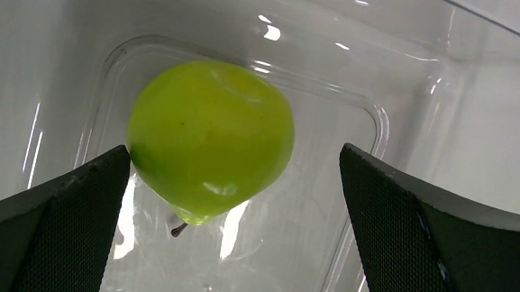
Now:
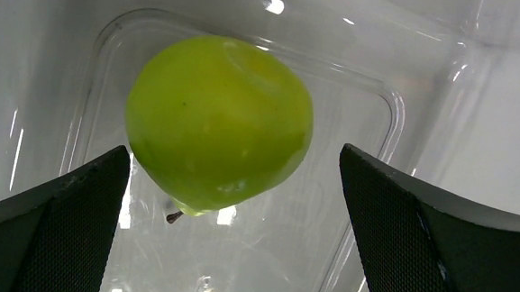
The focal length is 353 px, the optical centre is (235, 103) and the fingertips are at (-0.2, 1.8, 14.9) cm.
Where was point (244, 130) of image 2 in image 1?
[234, 139]
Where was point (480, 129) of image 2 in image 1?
[460, 137]
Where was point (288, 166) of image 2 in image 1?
[275, 169]
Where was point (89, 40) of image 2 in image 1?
[97, 63]
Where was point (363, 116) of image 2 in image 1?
[351, 129]
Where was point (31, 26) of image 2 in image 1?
[47, 53]
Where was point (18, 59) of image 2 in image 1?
[35, 82]
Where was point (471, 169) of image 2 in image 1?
[456, 175]
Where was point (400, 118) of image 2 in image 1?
[384, 129]
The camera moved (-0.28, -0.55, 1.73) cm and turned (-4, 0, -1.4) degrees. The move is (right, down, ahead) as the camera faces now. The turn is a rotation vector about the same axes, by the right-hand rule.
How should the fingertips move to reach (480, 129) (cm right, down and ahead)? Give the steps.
Match in image 1: (460, 137)
Lens distortion: small
Without the rotation = (460, 137) rotated by (4, 0, 1.4) degrees = (458, 118)
Disparity in x = 458 - 480 = -22 px
Pixels from centre = 458 - 235 = 223 px
Depth = (focal length * move right - pixels from centre * move ahead) / disparity = (353 * (-0.28) - 223 * 1.73) / (-22) = (-98.84 - 385.79) / (-22) = -484.63 / (-22) = 22.0 cm
Right of the camera ≈ 15.5 cm
Down from the camera ≈ 1.7 cm
From the fingertips = (right, down, depth) - fingertips = (15.5, 1.7, 22.0) - (-0.2, 1.8, 14.9) = (15.7, -0.1, 7.1) cm
Between the fingers? no
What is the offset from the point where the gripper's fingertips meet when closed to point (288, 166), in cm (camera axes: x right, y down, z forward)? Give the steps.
Match in image 1: (275, 169)
Lens distortion: small
Without the rotation = (275, 169) rotated by (4, 0, 1.4) degrees = (273, 145)
Disparity in y = 145 - 166 = -21 px
Pixels from centre = 145 - 103 = 42 px
Depth = (focal length * move down - pixels from centre * move ahead) / disparity = (353 * (-0.55) - 42 * 1.73) / (-21) = (-194.15 - 72.66) / (-21) = -266.81 / (-21) = 12.7 cm
Right of the camera = (x - centre x) * depth / focal length = (288 - 235) * 12.7 / 353 = 1.9 cm
Down from the camera = (y - centre y) * depth / focal length = (166 - 103) * 12.7 / 353 = 2.3 cm
From the fingertips = (right, down, depth) - fingertips = (1.9, 2.3, 12.7) - (-0.2, 1.8, 14.9) = (2.1, 0.5, -2.2) cm
Between the fingers? maybe
